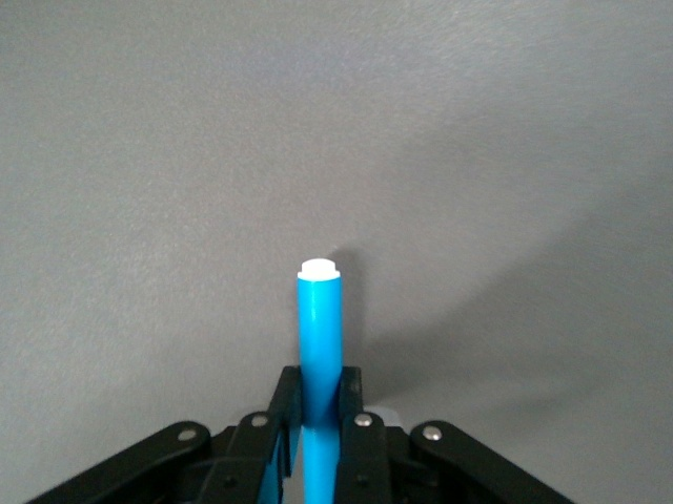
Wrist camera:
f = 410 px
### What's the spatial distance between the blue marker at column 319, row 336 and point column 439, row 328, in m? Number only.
0.051

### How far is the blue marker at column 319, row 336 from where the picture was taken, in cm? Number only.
14.6

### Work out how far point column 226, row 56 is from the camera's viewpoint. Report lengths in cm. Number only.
15.6

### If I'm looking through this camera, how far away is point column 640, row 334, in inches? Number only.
6.4

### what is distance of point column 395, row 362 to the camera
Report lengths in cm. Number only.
16.7

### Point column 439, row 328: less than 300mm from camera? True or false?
True

